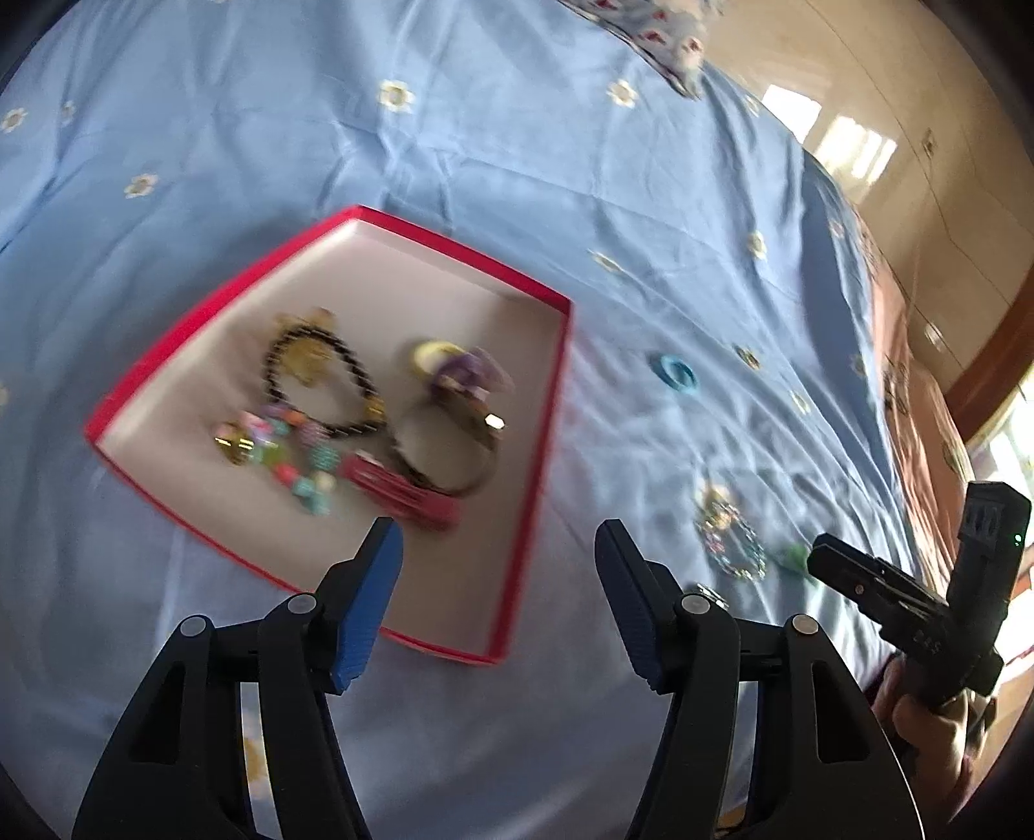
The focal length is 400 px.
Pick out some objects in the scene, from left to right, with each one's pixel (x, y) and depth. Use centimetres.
- colorful beaded bracelet: [252, 439], 16.3 cm
- gold hair claw: [305, 360], 20.1 cm
- black beaded bracelet: [374, 420], 20.3 cm
- white red-rimmed box: [391, 283], 29.0 cm
- yellow hair tie: [427, 357], 25.3 cm
- pink hair clip: [431, 510], 17.9 cm
- metal bangle: [472, 417], 22.0 cm
- blue hair tie: [671, 369], 34.5 cm
- clear beaded bracelet: [720, 516], 25.9 cm

